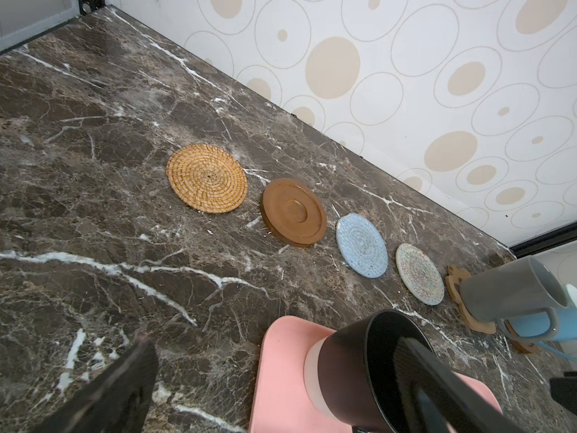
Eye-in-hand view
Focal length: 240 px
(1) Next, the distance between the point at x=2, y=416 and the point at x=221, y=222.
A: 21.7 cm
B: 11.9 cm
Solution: A
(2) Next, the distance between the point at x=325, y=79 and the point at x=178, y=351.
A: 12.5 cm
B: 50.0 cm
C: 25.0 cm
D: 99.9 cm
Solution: B
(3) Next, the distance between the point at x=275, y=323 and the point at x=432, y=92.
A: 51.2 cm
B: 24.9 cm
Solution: A
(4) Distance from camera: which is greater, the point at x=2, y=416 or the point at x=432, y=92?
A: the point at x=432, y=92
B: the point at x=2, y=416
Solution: A
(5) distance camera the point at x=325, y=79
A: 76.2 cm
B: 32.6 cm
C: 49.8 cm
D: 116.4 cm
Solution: C
